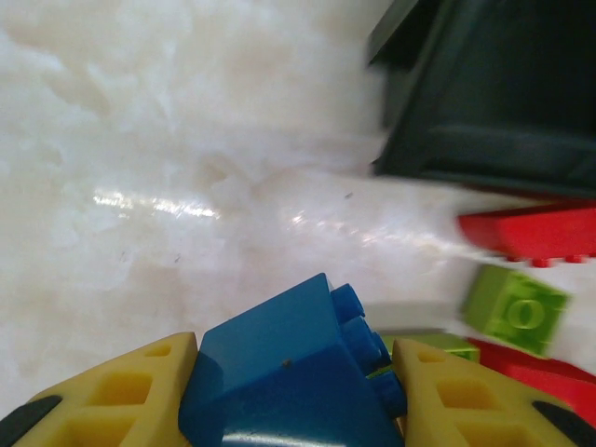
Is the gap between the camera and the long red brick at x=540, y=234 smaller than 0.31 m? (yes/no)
Yes
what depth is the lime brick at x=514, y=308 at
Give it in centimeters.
16.2
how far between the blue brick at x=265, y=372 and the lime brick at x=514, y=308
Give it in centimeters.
14.5
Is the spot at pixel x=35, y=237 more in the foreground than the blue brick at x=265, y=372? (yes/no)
No
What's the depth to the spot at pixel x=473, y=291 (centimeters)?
18.0
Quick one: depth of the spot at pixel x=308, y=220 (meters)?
0.169
